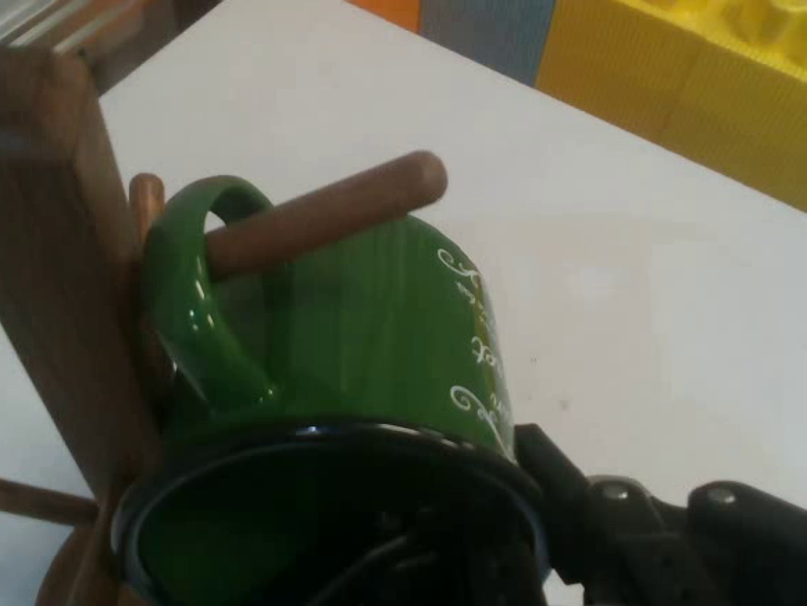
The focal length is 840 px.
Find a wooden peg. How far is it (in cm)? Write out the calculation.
Pixel: (324, 216)
Edges: (209, 261), (444, 170)
Span in pixels = √((444 - 209)² + (261 - 170)²) = 252 px
True span ≈ 4.4 cm
Distance from the camera = focal length × true span / span in pixels = 840 × 4.4 / 252 = 14.7 cm
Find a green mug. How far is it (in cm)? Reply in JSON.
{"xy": [354, 350], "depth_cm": 15.2}
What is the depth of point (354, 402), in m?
0.14
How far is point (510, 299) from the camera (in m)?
0.49
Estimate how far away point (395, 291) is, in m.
0.17
